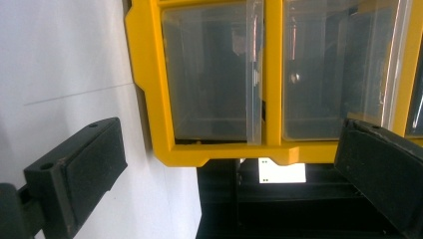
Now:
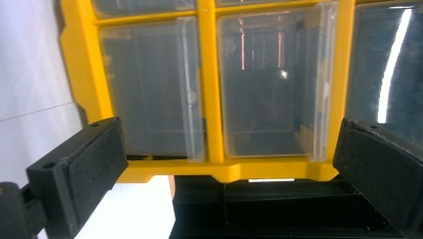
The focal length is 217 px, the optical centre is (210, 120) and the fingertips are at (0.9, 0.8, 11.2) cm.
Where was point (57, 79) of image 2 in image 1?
[122, 58]
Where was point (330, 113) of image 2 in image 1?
[398, 95]
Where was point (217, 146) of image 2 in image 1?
[277, 129]
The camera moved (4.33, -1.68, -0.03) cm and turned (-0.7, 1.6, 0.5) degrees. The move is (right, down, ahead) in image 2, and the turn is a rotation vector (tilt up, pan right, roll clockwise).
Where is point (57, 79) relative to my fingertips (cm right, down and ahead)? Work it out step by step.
Match in image 1: (122, 58)
Lens distortion: small
Corrected for the turn = (122, 58) rotated by (0.7, -1.6, -0.5) degrees = (114, 55)
Disparity in x = 114 - 57 = 57 px
Pixels from centre = 114 - 210 = -96 px
Depth = (focal length · move right - pixels from centre · move ahead) / disparity = (217 · 4.33 - (-96) · (-0.03)) / 57 = (939.61 - 2.88) / 57 = 936.73 / 57 = 16.4 cm
Right of the camera = (x - centre x) · depth / focal length = (57 - 210) · 16.4 / 217 = -11.6 cm
Down from the camera = (y - centre y) · depth / focal length = (79 - 120) · 16.4 / 217 = -3.1 cm
From the fingertips = (right, down, depth) - fingertips = (-11.6, -3.1, 16.4) - (0.9, 0.8, 11.2) = (-12.5, -3.9, 5.2) cm
Is that point where the fingertips would close? no
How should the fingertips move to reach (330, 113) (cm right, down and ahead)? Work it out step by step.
Match in image 1: (398, 95)
Lens distortion: small
Corrected for the turn = (398, 95) rotated by (0.7, -1.6, -0.5) degrees = (388, 91)
Disparity in x = 388 - 330 = 58 px
Pixels from centre = 388 - 210 = 178 px
Depth = (focal length · move right - pixels from centre · move ahead) / disparity = (217 · 4.33 - 178 · (-0.03)) / 58 = (939.61 - (-5.34)) / 58 = 944.95 / 58 = 16.3 cm
Right of the camera = (x - centre x) · depth / focal length = (330 - 210) · 16.3 / 217 = 9.0 cm
Down from the camera = (y - centre y) · depth / focal length = (113 - 120) · 16.3 / 217 = -0.5 cm
From the fingertips = (right, down, depth) - fingertips = (9.0, -0.5, 16.3) - (0.9, 0.8, 11.2) = (8.1, -1.3, 5.1) cm
Is that point where the fingertips would close? no
